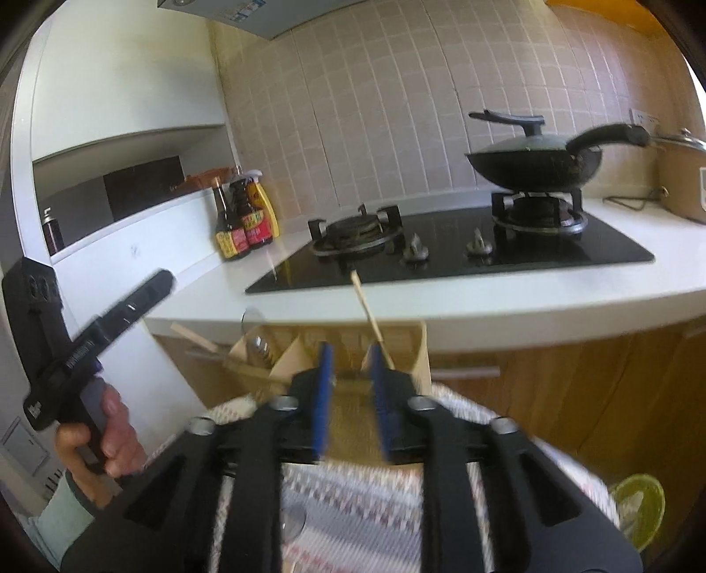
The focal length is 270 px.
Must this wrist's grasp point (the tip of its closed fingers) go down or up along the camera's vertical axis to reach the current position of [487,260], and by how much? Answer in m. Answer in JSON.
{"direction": "up", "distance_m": 0.074}

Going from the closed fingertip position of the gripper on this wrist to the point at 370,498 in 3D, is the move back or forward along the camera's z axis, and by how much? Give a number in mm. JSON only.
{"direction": "forward", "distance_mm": 76}

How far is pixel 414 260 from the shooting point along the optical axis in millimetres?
402

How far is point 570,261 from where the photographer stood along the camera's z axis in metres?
0.282

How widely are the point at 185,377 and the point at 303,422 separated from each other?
30.06 inches

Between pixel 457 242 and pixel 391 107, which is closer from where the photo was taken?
pixel 457 242

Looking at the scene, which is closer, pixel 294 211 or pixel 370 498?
pixel 370 498

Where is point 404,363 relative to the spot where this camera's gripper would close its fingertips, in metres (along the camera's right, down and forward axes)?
(0.046, 0.031, 0.102)

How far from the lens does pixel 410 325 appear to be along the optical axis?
212 millimetres

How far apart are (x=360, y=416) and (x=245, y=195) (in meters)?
0.818

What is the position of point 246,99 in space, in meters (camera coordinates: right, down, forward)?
(-0.392, -0.702, 0.779)

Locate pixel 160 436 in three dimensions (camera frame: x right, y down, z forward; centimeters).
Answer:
(-53.8, 41.8, 53.3)

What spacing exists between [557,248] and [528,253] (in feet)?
0.189

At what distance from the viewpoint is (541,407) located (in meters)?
0.311

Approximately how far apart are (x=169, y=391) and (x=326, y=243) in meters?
0.600

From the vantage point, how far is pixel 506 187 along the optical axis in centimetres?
43.6

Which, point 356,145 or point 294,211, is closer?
point 356,145

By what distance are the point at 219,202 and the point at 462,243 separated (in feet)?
2.302

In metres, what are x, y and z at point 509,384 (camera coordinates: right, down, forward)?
(0.212, 0.130, 0.304)

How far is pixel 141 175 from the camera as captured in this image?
787 mm

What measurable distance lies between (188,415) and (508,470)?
862 mm

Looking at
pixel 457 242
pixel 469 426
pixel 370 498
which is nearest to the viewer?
pixel 469 426

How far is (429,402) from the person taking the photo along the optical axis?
7.6 centimetres

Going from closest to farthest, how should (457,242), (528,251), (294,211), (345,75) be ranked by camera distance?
(528,251) < (457,242) < (345,75) < (294,211)

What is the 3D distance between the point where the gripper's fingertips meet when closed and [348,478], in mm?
193

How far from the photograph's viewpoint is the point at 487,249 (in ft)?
1.162

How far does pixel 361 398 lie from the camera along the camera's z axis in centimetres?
17.6
